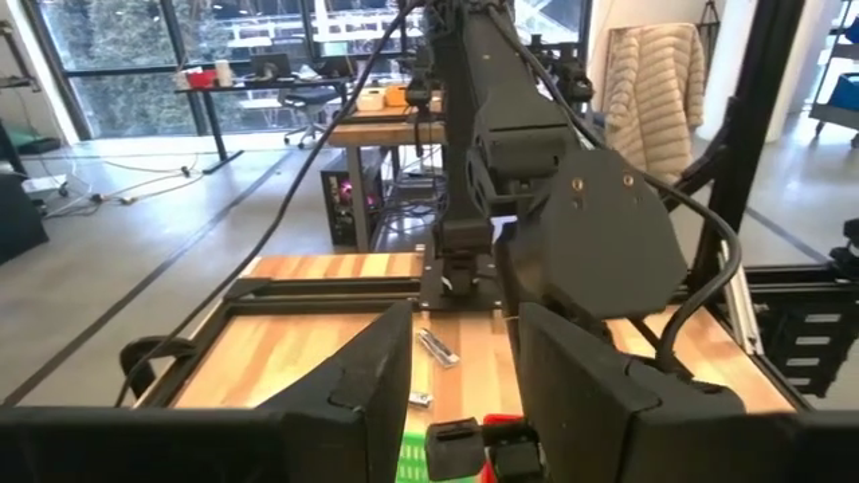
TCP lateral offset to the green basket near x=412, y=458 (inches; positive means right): -1
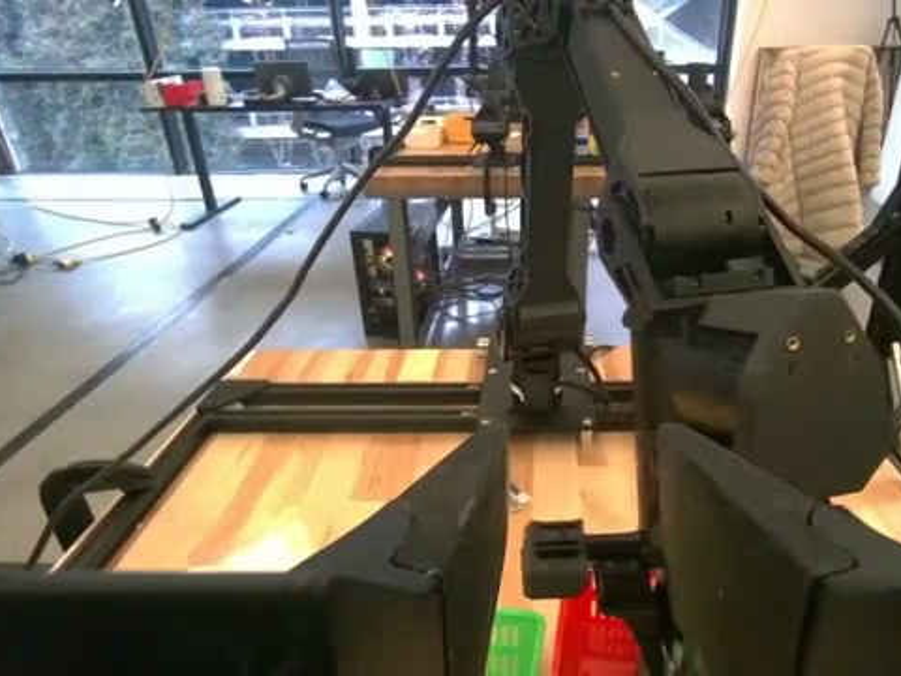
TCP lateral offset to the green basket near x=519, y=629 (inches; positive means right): -1
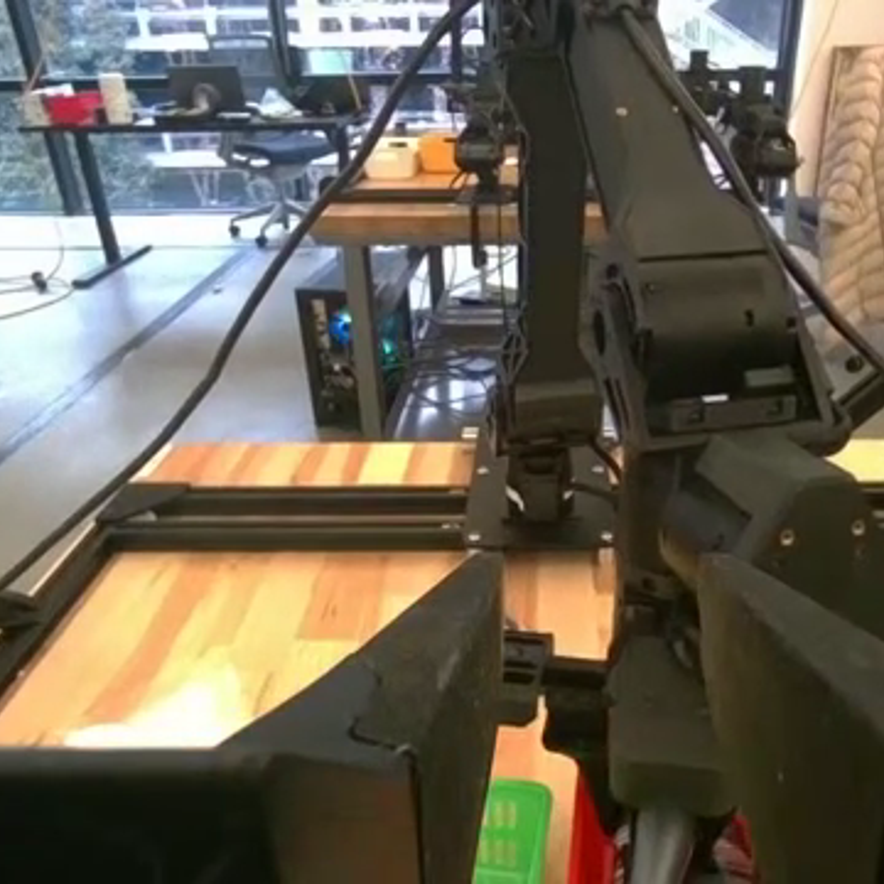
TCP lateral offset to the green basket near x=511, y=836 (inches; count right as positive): -1
